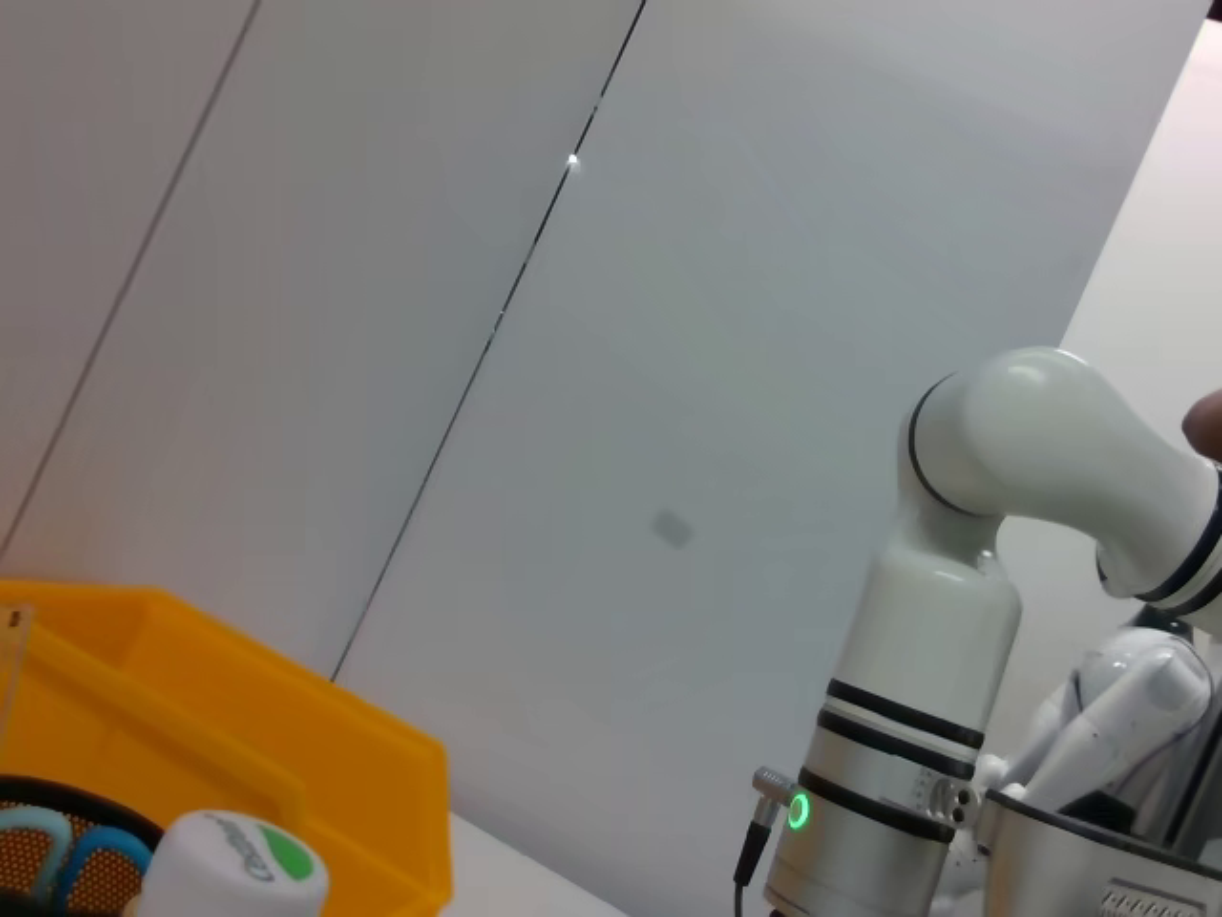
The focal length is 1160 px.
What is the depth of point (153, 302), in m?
0.565
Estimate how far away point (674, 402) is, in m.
0.898
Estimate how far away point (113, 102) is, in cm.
49.6
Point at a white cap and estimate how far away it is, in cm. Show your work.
Location: (230, 860)
Edges: (151, 863), (323, 863)
Size in pixels = 323 - 151 = 172 px
True size ≈ 3.1 cm
Depth = focal length × true size / size in pixels = 1160 × 3.1 / 172 = 20.9 cm
